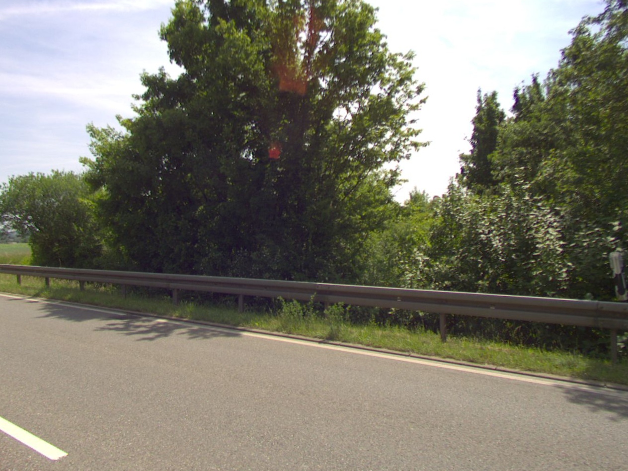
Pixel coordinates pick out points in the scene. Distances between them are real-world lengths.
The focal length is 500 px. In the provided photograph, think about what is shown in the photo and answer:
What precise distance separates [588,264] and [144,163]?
35.4 feet

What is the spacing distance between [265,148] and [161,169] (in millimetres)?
3067

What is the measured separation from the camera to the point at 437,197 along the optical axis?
10600 mm

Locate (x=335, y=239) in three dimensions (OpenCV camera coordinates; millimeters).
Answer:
(483, 99, 11960)

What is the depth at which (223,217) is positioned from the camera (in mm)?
13625

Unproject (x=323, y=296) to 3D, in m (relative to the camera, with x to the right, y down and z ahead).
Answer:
(0.14, 1.00, 8.48)

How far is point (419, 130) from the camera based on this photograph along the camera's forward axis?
41.7 feet

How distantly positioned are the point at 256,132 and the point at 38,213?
82.8ft

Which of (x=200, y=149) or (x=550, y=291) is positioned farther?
(x=200, y=149)

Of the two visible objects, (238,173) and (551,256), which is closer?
(551,256)

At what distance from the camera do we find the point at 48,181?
33.3 metres

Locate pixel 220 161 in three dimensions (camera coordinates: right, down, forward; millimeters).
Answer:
(-2308, -1772, 12001)

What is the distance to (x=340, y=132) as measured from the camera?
41.7ft

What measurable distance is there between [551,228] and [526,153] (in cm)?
1641

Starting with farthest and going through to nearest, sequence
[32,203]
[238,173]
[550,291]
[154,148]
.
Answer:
1. [32,203]
2. [154,148]
3. [238,173]
4. [550,291]

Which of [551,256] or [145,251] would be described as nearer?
[551,256]

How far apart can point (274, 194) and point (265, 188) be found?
65 cm

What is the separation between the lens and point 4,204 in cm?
3265

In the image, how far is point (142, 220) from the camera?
1452cm

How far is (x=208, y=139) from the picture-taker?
43.6 feet

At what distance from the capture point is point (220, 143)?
13516 millimetres

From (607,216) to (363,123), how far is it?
5.02 metres

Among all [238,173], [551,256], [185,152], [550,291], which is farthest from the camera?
[185,152]
